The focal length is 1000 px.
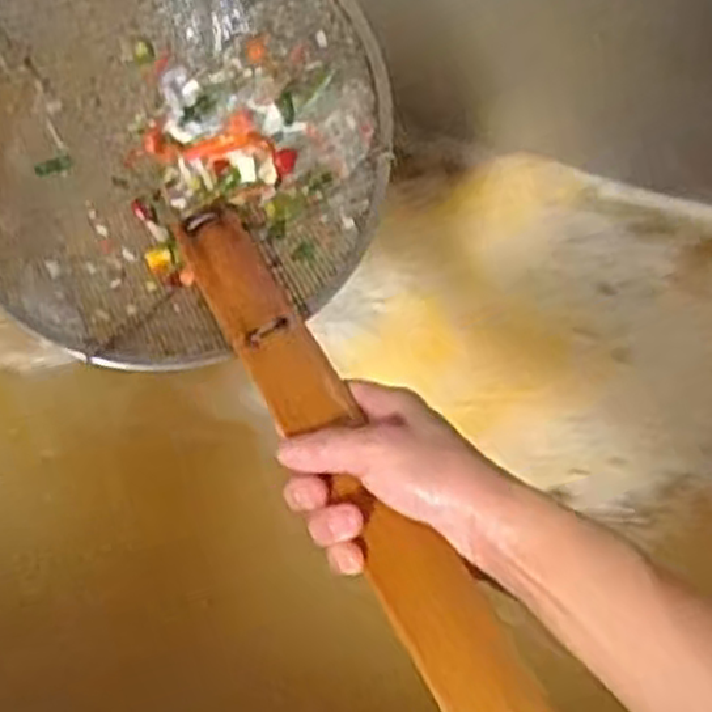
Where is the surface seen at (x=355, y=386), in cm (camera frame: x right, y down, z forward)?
(0.0, 1.5, 49.1)

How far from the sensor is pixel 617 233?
75.7cm

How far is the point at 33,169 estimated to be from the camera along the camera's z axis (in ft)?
1.890

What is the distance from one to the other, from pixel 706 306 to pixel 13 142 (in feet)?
1.615

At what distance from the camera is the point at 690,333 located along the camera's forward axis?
74.0 cm

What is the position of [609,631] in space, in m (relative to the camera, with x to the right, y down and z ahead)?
(0.097, 0.106, 0.386)

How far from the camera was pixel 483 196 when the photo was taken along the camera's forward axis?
756 millimetres

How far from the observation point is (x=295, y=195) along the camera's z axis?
0.574m

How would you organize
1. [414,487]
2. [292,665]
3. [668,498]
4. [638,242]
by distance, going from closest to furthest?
[414,487] < [292,665] < [668,498] < [638,242]

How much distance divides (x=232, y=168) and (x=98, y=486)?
0.224 m

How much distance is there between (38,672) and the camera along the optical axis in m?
0.603

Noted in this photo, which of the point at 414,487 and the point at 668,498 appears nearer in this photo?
the point at 414,487

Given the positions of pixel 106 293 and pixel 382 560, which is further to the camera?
pixel 106 293

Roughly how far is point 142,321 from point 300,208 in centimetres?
10.9

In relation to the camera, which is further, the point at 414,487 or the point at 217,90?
the point at 217,90

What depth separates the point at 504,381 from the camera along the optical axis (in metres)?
0.718

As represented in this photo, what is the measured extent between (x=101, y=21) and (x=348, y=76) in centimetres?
14.9

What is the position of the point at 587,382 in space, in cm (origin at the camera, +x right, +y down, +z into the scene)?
(16.2, 2.0, 71.8)

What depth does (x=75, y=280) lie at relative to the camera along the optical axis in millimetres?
555

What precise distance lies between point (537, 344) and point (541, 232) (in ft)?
0.274

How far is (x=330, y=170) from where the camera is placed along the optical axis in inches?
22.34

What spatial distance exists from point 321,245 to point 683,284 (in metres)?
0.327

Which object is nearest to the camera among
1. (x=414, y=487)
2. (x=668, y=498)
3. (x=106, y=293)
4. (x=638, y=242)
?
(x=414, y=487)
